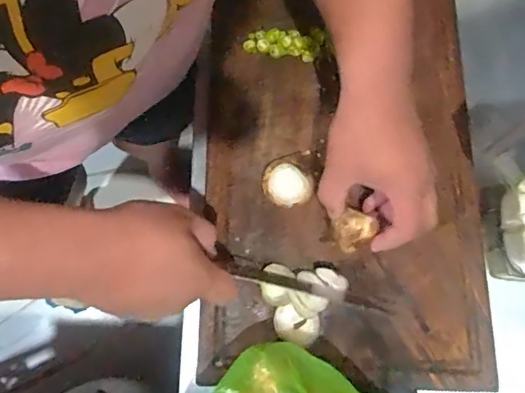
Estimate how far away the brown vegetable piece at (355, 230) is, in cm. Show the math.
Endpoints: (340, 249), (377, 217)
Actual span ≈ 4.8 cm
Span in the image = √((377 − 340)² + (249 − 217)²) = 49 px
Focal length ≈ 470 px
Distance from the camera = focal length × actual span ÷ span in the image = 470 × 4.8 ÷ 49 = 46.0 cm
